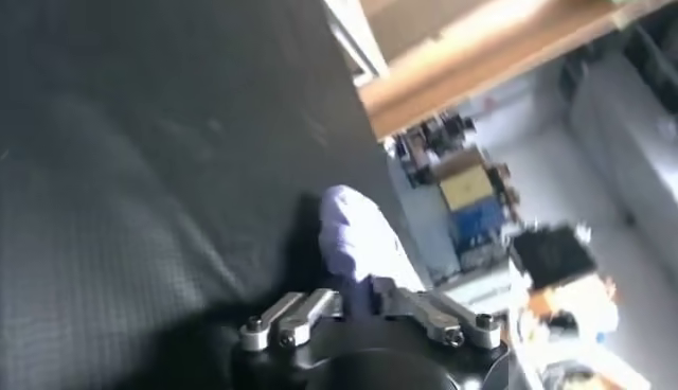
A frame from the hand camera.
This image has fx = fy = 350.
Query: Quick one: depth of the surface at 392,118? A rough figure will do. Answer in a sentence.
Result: Measured from the camera, the surface at 392,118 is 92in away.
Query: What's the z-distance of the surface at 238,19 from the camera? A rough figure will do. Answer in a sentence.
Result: The camera sees the surface at 238,19 at a depth of 12in.
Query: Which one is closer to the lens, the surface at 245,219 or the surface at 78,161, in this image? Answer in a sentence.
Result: Depth-wise, of the surface at 245,219 and the surface at 78,161, the nearer is the surface at 78,161.
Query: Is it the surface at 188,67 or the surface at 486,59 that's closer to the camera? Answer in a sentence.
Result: Of the surface at 486,59 and the surface at 188,67, the one nearer the lens is the surface at 188,67.
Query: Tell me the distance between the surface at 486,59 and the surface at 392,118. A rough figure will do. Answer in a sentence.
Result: A string stretched from the surface at 486,59 to the surface at 392,118 would measure 28in.
